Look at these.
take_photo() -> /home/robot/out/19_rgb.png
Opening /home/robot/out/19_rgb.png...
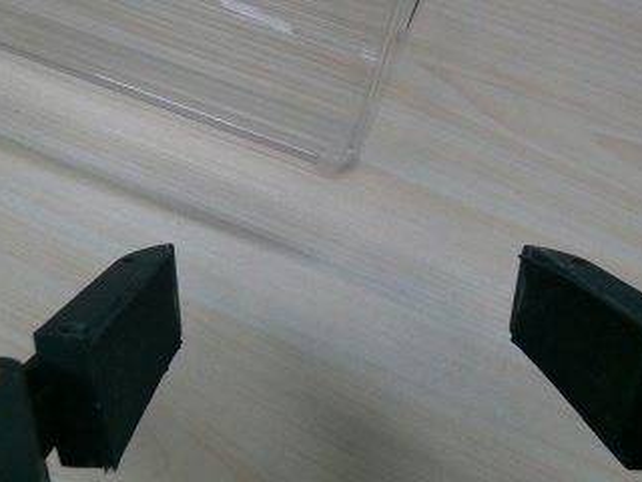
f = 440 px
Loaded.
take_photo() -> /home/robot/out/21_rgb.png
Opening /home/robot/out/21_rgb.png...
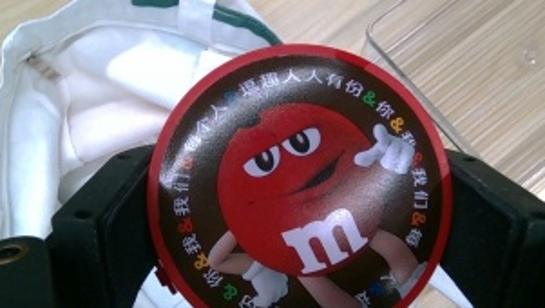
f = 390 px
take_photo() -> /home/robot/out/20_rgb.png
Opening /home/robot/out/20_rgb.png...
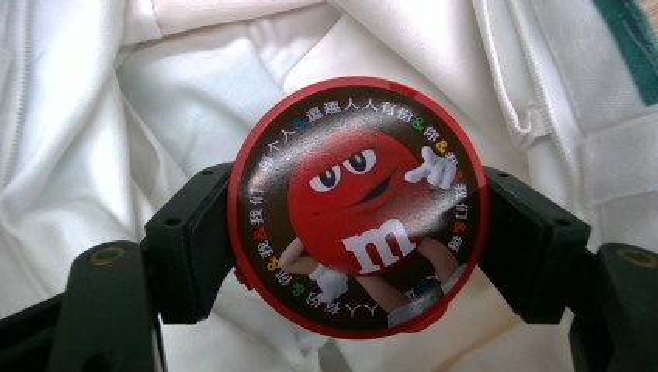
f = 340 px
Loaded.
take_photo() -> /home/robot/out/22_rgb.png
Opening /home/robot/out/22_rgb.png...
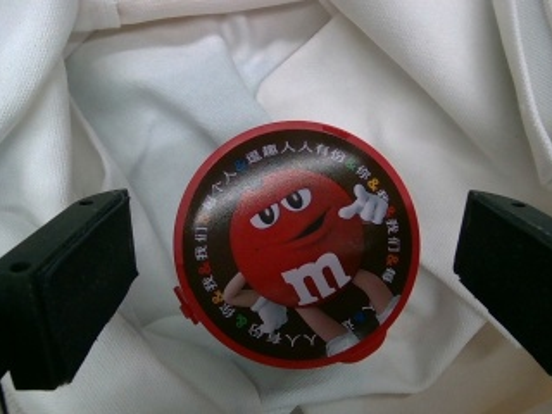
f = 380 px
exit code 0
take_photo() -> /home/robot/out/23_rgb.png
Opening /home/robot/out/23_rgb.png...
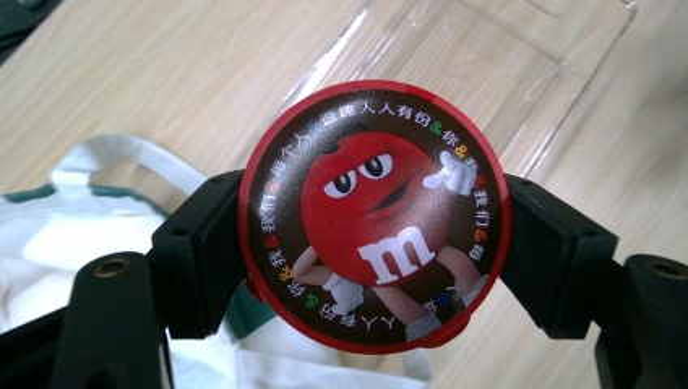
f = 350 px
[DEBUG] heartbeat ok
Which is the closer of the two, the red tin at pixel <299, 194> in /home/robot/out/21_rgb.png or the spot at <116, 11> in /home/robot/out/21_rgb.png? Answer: The red tin at pixel <299, 194> in /home/robot/out/21_rgb.png.
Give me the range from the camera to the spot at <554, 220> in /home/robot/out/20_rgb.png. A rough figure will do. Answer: 7 cm.
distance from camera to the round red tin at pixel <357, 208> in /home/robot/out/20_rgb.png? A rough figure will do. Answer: 8 cm.
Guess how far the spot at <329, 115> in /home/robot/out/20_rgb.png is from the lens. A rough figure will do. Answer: 8 cm.
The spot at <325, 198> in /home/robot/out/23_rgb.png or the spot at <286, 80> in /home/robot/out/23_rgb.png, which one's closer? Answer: The spot at <325, 198> in /home/robot/out/23_rgb.png.
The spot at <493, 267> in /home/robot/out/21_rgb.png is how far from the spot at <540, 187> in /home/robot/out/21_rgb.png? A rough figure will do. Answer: 28 cm.
